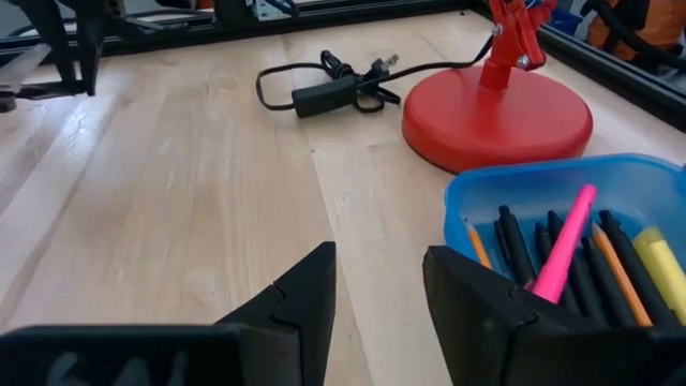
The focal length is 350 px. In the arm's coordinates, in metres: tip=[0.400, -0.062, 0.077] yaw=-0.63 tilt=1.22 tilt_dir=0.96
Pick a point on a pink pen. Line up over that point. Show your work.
Pink pen: at (549, 285)
Going straight down, the gripper lands at: (379, 368)
Error right in the image ≈ 0.087 m
Error up in the image ≈ 0.029 m
Image right, in the arm's axes = (cos(yaw), sin(yaw)) = (cos(-0.63), sin(-0.63)) = (0.808, -0.589)
Image up, in the arm's axes = (-sin(yaw), cos(yaw)) = (0.589, 0.808)
Move = error right × image right + error up × image up = 0.087 × (0.808, -0.589) + 0.029 × (0.589, 0.808) = (0.087, -0.028) m
New position = tip + move = (0.400, -0.062) + (0.087, -0.028) = (0.487, -0.090) m
Distance to move = √(0.087² + (-0.028)²) = 0.091 m
Lined up before moving (within 0.02 m)? 0.091 ≥ 0.02, so no
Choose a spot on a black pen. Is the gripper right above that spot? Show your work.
Black pen: at (662, 317)
Going straight down, the gripper lands at: (379, 368)
Error right in the image ≈ 0.136 m
Error up in the image ≈ 0.015 m
Image right, in the arm's axes = (cos(yaw), sin(yaw)) = (cos(-0.63), sin(-0.63)) = (0.808, -0.589)
Image up, in the arm's axes = (-sin(yaw), cos(yaw)) = (0.589, 0.808)
Move = error right × image right + error up × image up = 0.136 × (0.808, -0.589) + 0.015 × (0.589, 0.808) = (0.119, -0.068) m
New position = tip + move = (0.400, -0.062) + (0.119, -0.068) = (0.519, -0.130) m
Distance to move = √(0.119² + (-0.068)²) = 0.137 m
Lined up (within 0.02 m)? 0.137 ≥ 0.02, so no
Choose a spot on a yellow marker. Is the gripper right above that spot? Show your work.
Yellow marker: at (658, 258)
Going straight down, the gripper lands at: (379, 368)
Error right in the image ≈ 0.151 m
Error up in the image ≈ 0.044 m
Image right, in the arm's axes = (cos(yaw), sin(yaw)) = (cos(-0.63), sin(-0.63)) = (0.808, -0.589)
Image up, in the arm's axes = (-sin(yaw), cos(yaw)) = (0.589, 0.808)
Move = error right × image right + error up × image up = 0.151 × (0.808, -0.589) + 0.044 × (0.589, 0.808) = (0.148, -0.053) m
New position = tip + move = (0.400, -0.062) + (0.148, -0.053) = (0.548, -0.115) m
Distance to move = √(0.148² + (-0.053)²) = 0.157 m
Lined up (within 0.02 m)? 0.157 ≥ 0.02, so no
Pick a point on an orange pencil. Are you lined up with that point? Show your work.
Orange pencil: at (601, 239)
Going straight down, the gripper lands at: (379, 368)
Error right in the image ≈ 0.131 m
Error up in the image ≈ 0.061 m
Image right, in the arm's axes = (cos(yaw), sin(yaw)) = (cos(-0.63), sin(-0.63)) = (0.808, -0.589)
Image up, in the arm's axes = (-sin(yaw), cos(yaw)) = (0.589, 0.808)
Move = error right × image right + error up × image up = 0.131 × (0.808, -0.589) + 0.061 × (0.589, 0.808) = (0.142, -0.028) m
New position = tip + move = (0.400, -0.062) + (0.142, -0.028) = (0.542, -0.090) m
Distance to move = √(0.142² + (-0.028)²) = 0.145 m
Lined up (within 0.02 m)? 0.145 ≥ 0.02, so no
